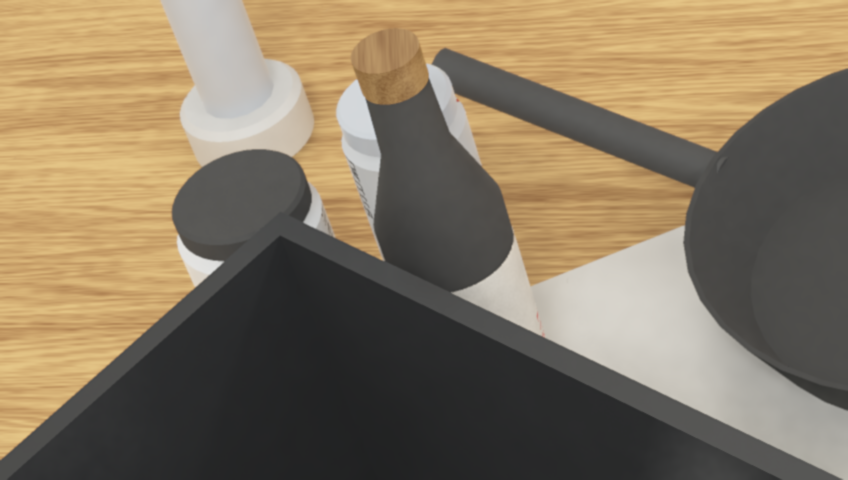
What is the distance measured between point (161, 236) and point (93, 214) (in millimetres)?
54

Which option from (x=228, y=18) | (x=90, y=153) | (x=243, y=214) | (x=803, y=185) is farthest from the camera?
(x=90, y=153)

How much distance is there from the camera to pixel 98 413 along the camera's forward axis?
88.5 centimetres

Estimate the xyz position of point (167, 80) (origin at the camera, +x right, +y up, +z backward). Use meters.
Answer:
(-0.159, 0.099, -1.331)

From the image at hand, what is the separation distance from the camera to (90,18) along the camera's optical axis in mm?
1404

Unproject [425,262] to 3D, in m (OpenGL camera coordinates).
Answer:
(0.001, -0.010, -0.946)

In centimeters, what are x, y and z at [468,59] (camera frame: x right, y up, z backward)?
(2.4, 9.7, -115.0)

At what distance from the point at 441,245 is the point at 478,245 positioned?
0.017m

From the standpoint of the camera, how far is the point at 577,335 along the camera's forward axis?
1082mm

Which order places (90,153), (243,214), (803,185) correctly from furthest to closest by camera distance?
(90,153) > (803,185) > (243,214)

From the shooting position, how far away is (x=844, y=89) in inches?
43.69

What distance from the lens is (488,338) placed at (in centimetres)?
85.3

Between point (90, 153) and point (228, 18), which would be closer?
point (228, 18)

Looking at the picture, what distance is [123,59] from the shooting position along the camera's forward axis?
4.461 feet

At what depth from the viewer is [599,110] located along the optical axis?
1115 mm

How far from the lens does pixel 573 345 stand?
3.534 feet

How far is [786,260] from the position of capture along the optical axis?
3.536ft

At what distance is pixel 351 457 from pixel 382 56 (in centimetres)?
21.4

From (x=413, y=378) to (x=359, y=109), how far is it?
147 millimetres

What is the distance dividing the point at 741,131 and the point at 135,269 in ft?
1.149

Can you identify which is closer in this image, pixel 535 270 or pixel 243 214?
pixel 243 214

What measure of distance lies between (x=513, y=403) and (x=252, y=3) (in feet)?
1.836
